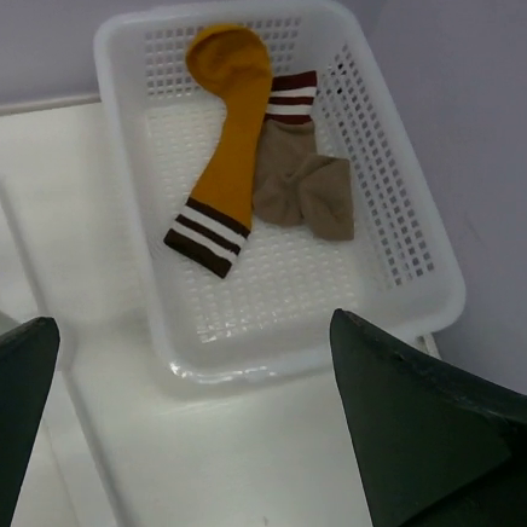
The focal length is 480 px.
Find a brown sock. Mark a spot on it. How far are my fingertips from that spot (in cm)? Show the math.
Where the fingertips would meet: pixel (192, 325), depth ~ 14.9 cm
Brown sock: pixel (325, 186), depth ~ 48.2 cm
Forward = object depth - fingertip depth = 48.2 - 14.9 = 33.3 cm
Right of the fingertips ~ 12.3 cm
Down from the fingertips ~ -9.7 cm
Straight-line distance = sqrt(forward**2 + right**2 + down**2) = sqrt(33.3**2 + 12.3**2 + (-9.7)**2) = 36.8 cm
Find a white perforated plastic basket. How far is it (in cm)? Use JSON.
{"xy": [253, 325], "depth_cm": 46.6}
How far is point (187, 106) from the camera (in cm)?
52.5
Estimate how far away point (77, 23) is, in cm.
44.2
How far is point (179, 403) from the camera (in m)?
0.435
